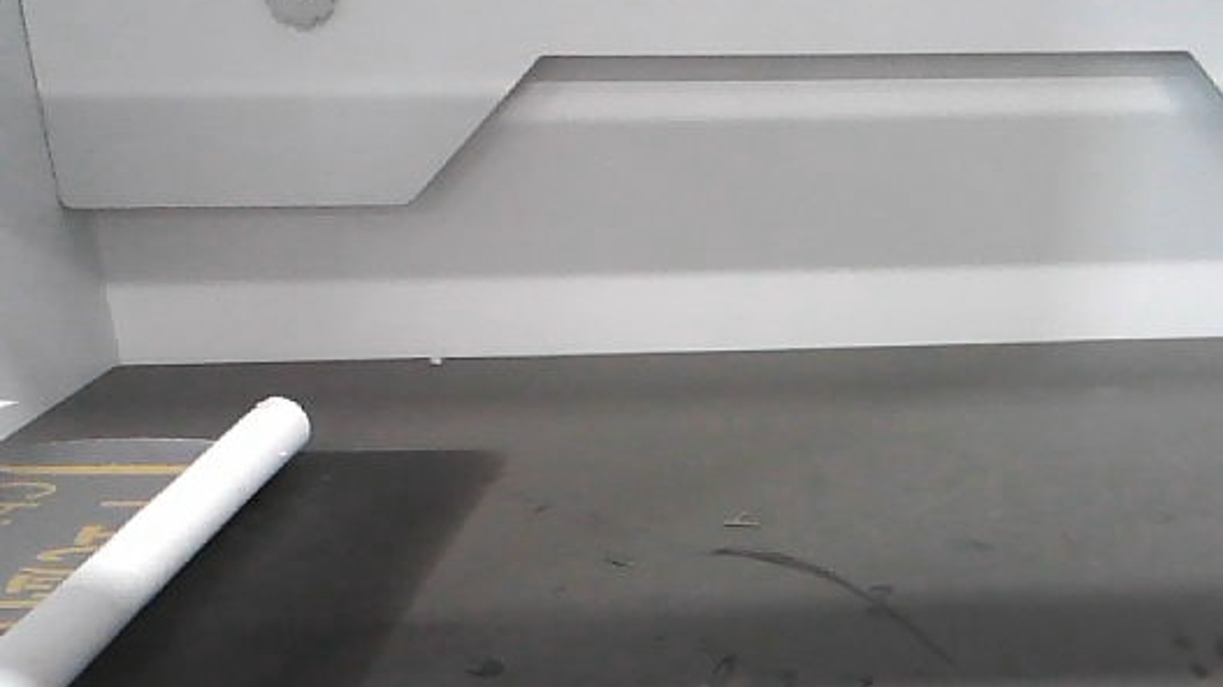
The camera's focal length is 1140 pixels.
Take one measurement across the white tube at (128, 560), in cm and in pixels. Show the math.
Physical span ≈ 3.2 cm
Edge pixels: (109, 541), (159, 589)
Span in the image = √((159 - 109)² + (589 - 541)²) = 69 px
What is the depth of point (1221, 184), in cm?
96.7
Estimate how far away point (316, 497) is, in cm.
68.4
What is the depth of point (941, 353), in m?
0.975
